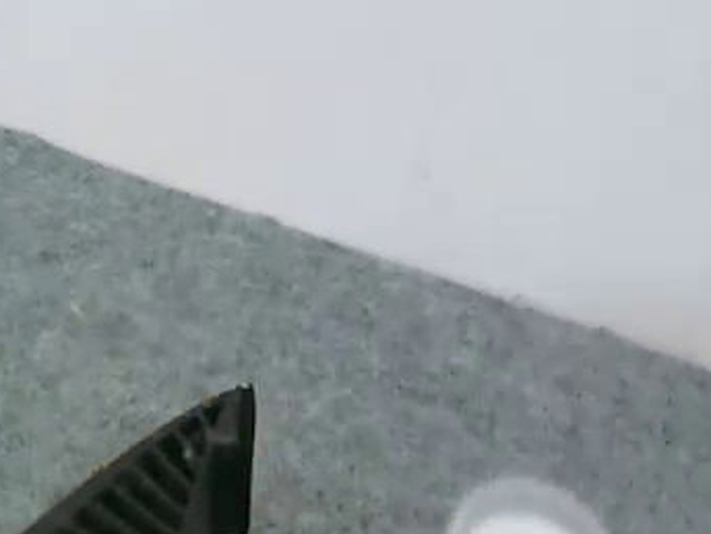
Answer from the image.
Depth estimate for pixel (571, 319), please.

Approx. 447 millimeters.

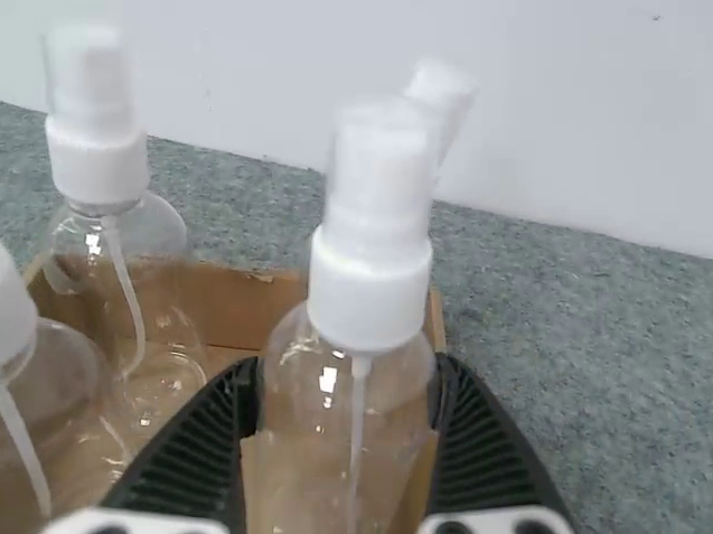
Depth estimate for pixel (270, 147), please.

Approx. 356 millimeters.

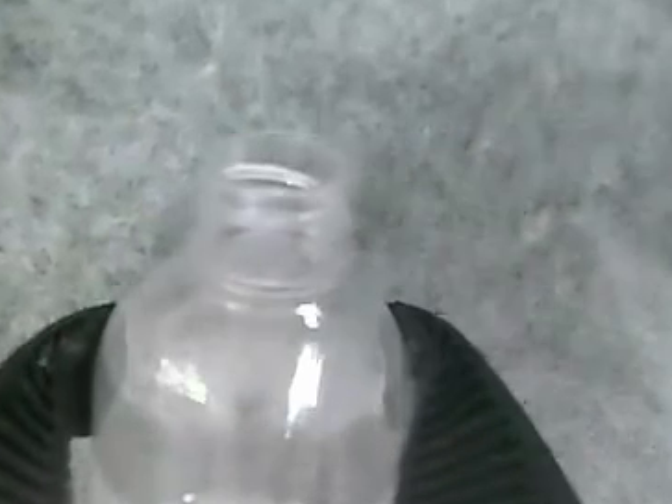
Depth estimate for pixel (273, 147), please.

Approx. 121 millimeters.

